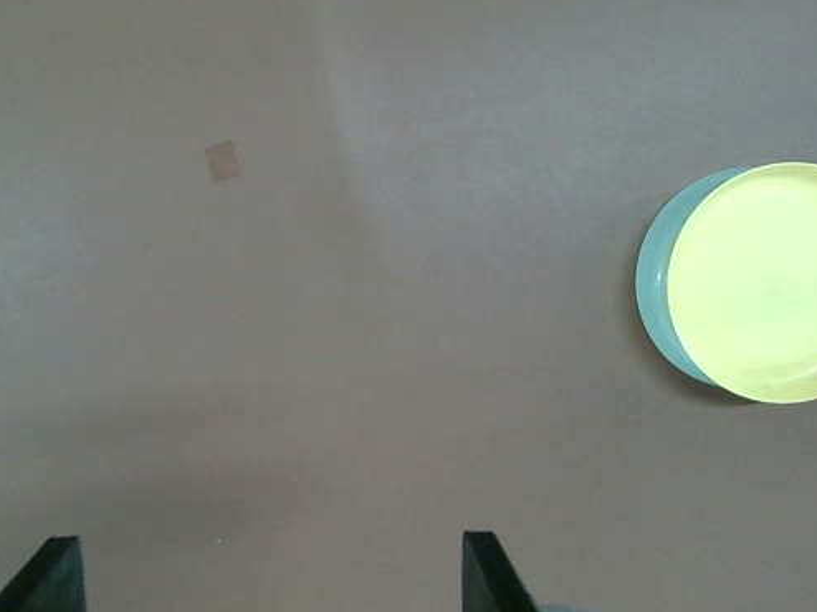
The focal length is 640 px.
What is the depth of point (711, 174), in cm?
51.9
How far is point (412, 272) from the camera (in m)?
0.527
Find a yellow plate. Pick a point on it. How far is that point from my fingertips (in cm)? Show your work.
Where the fingertips would meet: at (275, 545), depth ≈ 16.4 cm
Yellow plate: at (753, 272), depth ≈ 51.4 cm
Forward = object depth - fingertip depth = 51.4 - 16.4 = 35.0 cm
Right of the fingertips ≈ 36.4 cm
Down from the fingertips ≈ -8.7 cm
Total distance = √(forward² + right² + down²) = √(35.0² + 36.4² + (-8.7)²) = 51.2 cm
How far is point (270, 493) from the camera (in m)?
0.541
